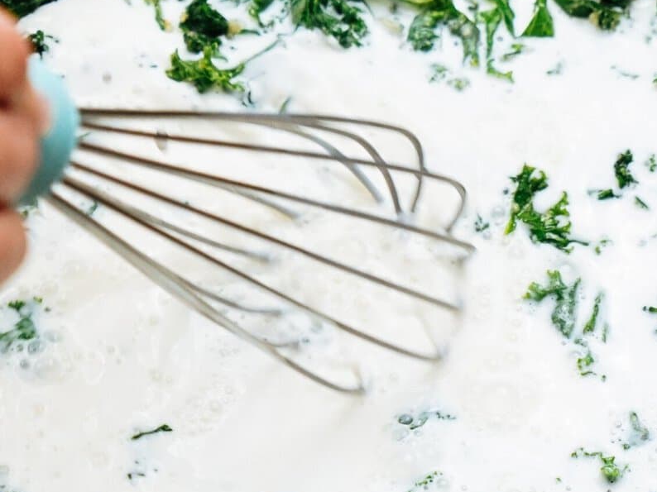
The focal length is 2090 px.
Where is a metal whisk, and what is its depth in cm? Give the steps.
Location: (266, 220)
Endpoints: (44, 145), (459, 301)
Apparent span = sqrt((459 - 44)^2 + (301 - 145)^2) = 443 px
True span ≈ 12.8 cm
Depth = focal length * true span / apparent span = 2090 * 12.8 / 443 = 60.4 cm
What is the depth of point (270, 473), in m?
0.58
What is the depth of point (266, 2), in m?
0.66
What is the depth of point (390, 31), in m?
0.66
